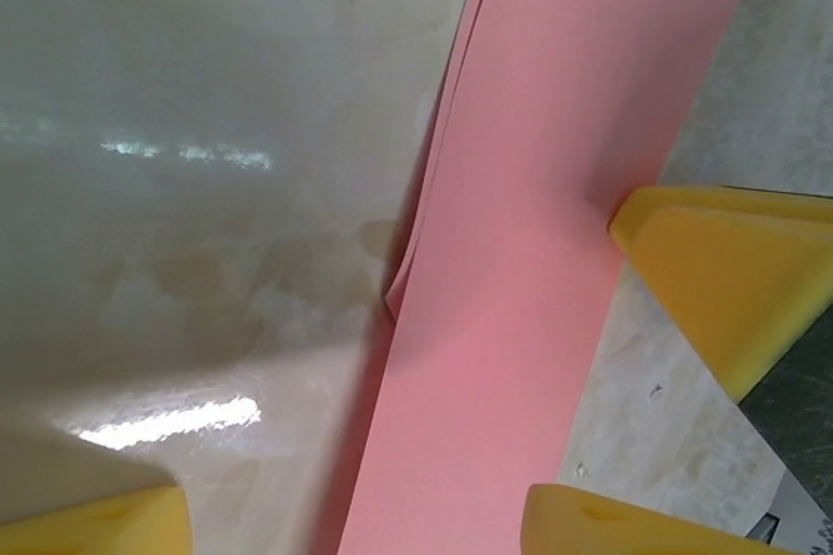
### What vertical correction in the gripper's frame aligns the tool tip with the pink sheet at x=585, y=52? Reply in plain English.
The gripper's vertical error to the pink sheet at x=585, y=52, expressed in its own frame, is 6.5 cm up.

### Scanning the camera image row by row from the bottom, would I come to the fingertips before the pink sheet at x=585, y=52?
Yes.

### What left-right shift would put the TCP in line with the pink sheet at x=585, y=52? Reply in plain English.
The left-right offset of the pink sheet at x=585, y=52 with respect to the end effector is 5.0 cm right.

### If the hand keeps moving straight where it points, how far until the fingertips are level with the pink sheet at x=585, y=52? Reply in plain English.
The remaining forward travel before the fingers are even with the pink sheet at x=585, y=52 is 6.8 cm.

